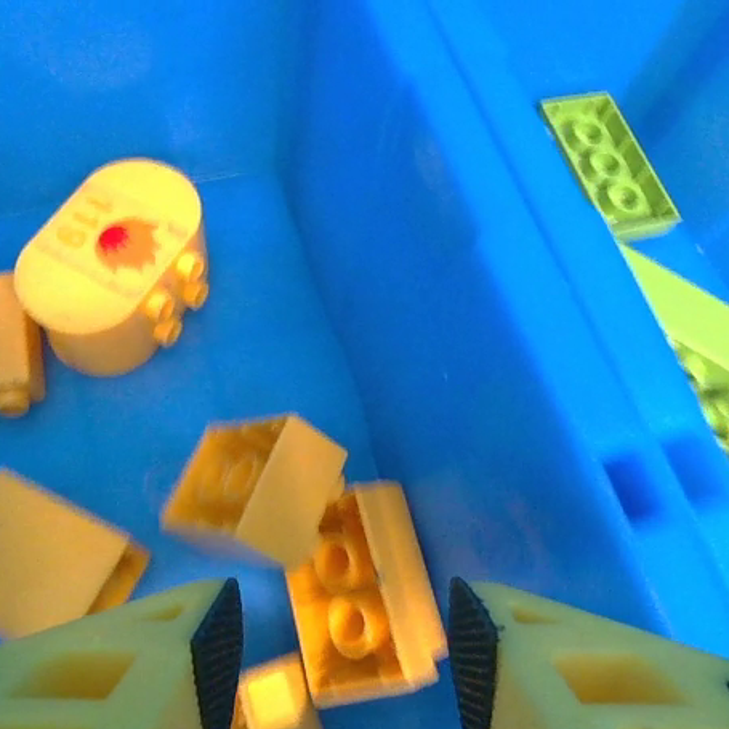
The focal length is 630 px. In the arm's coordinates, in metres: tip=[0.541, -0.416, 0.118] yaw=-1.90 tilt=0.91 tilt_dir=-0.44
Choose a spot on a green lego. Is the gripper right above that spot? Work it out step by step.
Green lego: pixel (617, 177)
Spot straight below the gripper: (307, 634)
Error right in the picture ≈ 0.116 m
Error up in the picture ≈ 0.168 m
Picture right, in the arm's axes = (cos(yaw), sin(yaw)) = (cos(-1.90), sin(-1.90)) = (-0.323, -0.946)
Picture up, in the arm's axes = (-sin(yaw), cos(yaw)) = (0.946, -0.323)
Move = error right · picture right + error up · picture up = 0.116 · (-0.323, -0.946) + 0.168 · (0.946, -0.323) = (0.121, -0.164) m
New position = tip + move = (0.541, -0.416) + (0.121, -0.164) = (0.662, -0.580) m
Length of the move = √(0.121² + (-0.164)²) = 0.204 m
Lined up (within 0.02 m)? 0.204 ≥ 0.02, so no
